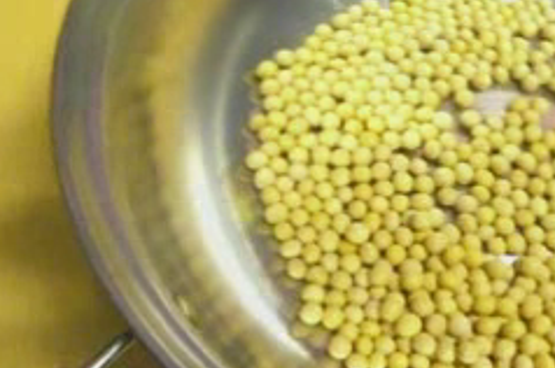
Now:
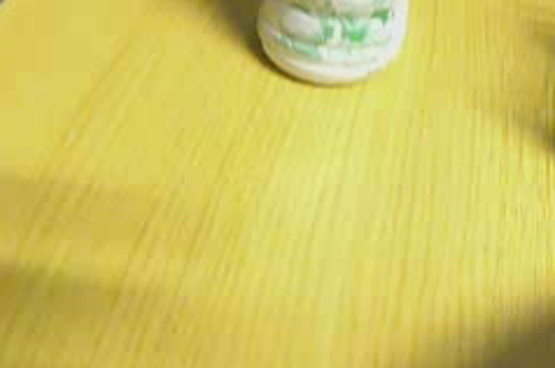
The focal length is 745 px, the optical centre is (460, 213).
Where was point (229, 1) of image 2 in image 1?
out of view
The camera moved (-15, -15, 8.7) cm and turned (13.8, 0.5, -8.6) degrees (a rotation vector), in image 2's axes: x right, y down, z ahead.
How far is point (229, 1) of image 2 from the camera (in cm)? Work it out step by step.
Same point in image 1: out of view, so can't triangulate
Depth by eye ≈ 31.2 cm
